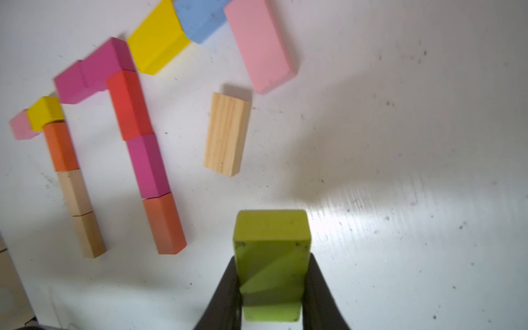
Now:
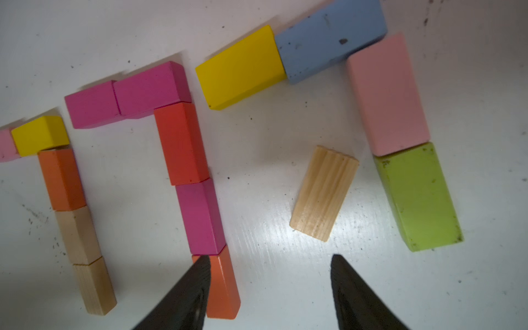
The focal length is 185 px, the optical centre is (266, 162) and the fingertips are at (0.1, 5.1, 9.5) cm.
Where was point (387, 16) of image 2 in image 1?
out of view
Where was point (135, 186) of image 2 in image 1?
[107, 148]
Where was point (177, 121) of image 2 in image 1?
[121, 87]
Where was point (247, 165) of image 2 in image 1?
[178, 120]
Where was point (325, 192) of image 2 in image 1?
[223, 131]
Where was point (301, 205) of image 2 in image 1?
[208, 146]
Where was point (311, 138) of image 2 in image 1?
[217, 88]
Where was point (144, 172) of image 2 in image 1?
[111, 135]
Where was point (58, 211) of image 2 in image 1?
[59, 173]
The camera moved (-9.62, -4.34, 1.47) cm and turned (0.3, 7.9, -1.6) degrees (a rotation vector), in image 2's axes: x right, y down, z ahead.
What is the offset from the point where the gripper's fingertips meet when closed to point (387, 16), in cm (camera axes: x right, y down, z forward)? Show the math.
In image 1: out of view, so can't triangulate
Depth by eye ≈ 12.0 cm
Right of the camera ≈ 7.8 cm
Down from the camera ≈ -8.9 cm
Offset = (right, down, depth) − fingertips = (7.8, -8.9, 12.0) − (0.1, 5.1, 9.5) = (7.7, -14.0, 2.5) cm
Between the fingers? no
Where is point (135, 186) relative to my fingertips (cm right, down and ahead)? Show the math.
In image 1: (107, 148)
Lens distortion: small
Without the rotation = (107, 148) rotated by (-0.3, -7.9, 1.6) degrees = (57, 142)
Parallax in x = 57 − 135 = -78 px
Pixels from centre = 57 − 266 = -209 px
Depth = (focal length × move right − pixels from centre × move ahead) ÷ parallax = (185 × (-9.62) − (-209) × 1.47) ÷ (-78) = (-1779.7 − (-307.23)) ÷ (-78) = -1472.47 ÷ (-78) = 18.9 cm
Right of the camera ≈ -13.5 cm
Down from the camera ≈ 2.3 cm
Offset = (right, down, depth) − fingertips = (-13.5, 2.3, 18.9) − (0.1, 5.1, 9.5) = (-13.6, -2.8, 9.4) cm
Between the fingers? no
